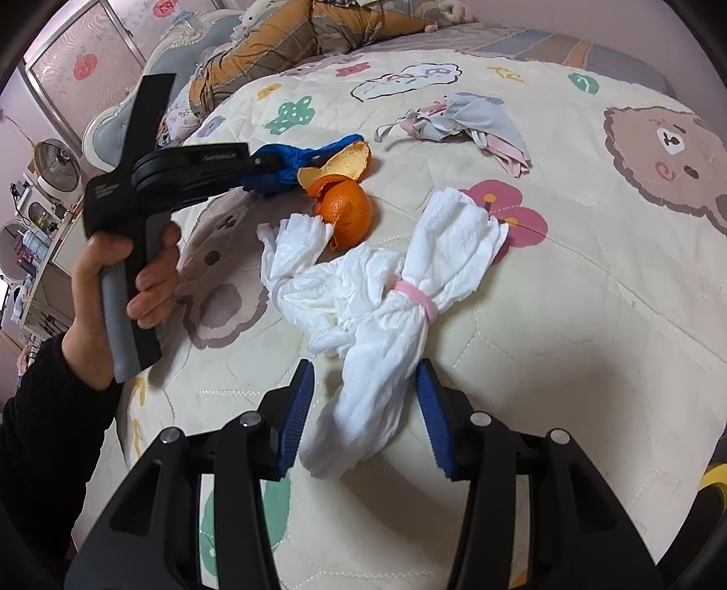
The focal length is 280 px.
between the spot at (378, 307) and the grey-pink cloth which is further from camera
Answer:
the grey-pink cloth
Where in the image do you see the orange, and how far from the camera (in cm)?
Answer:
(348, 213), 18 centimetres
Using depth, how far is the spot at (361, 106) from the spot at (354, 327)? Round it.
Answer:
32 centimetres
